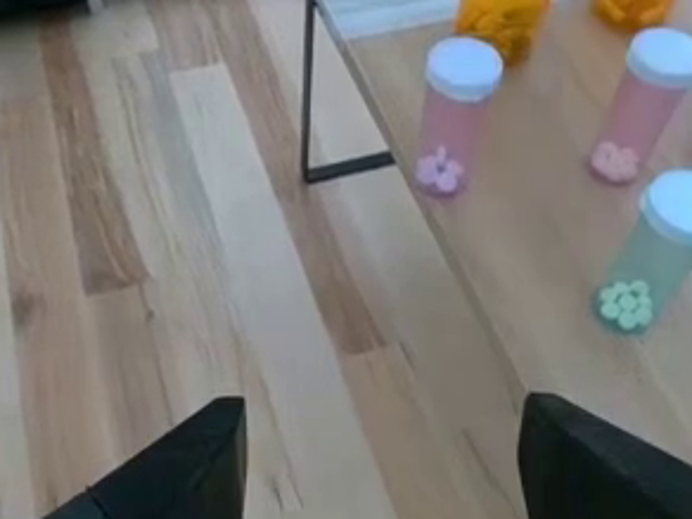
Quick check: how far is the spot at x=171, y=190 from the spot at x=297, y=375, in mm? Answer: From the spot at x=171, y=190 to the spot at x=297, y=375 it is 162 mm.
Give me the depth of the spot at x=562, y=223. Answer in mm. Answer: In this image, the depth of the spot at x=562, y=223 is roughly 317 mm.
Is the camera more than 50 mm away from the spot at x=600, y=501? Answer: Yep
What's nearer the camera in this picture, the spot at x=171, y=190 or the spot at x=48, y=463? Answer: Of the spot at x=171, y=190 and the spot at x=48, y=463, the shallower in depth is the spot at x=48, y=463.
Let me know the depth of the spot at x=297, y=375. Answer in mm. Answer: The distance between the lens and the spot at x=297, y=375 is 432 mm.
Need depth of the spot at x=413, y=114 from the camera. Answer in mm. Answer: From where the picture was taken, the spot at x=413, y=114 is about 352 mm away.
From the camera, how far is the spot at x=13, y=129, in mm? Answer: Seen from the camera, the spot at x=13, y=129 lies at a depth of 536 mm.
Distance between the spot at x=13, y=129 and the spot at x=48, y=463 please
Answer in mm. Answer: The segment joining the spot at x=13, y=129 and the spot at x=48, y=463 has a length of 258 mm.
